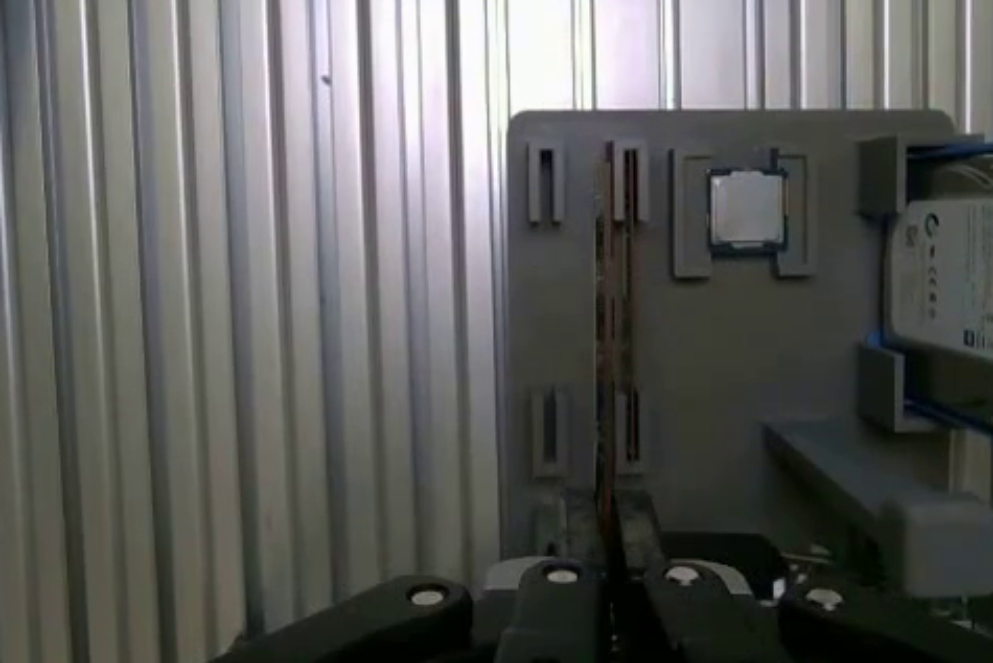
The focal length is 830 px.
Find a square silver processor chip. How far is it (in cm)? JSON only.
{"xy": [745, 195], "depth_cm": 36.0}
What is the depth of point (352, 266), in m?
0.372
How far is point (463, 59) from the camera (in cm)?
37.0
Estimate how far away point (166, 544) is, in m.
0.375
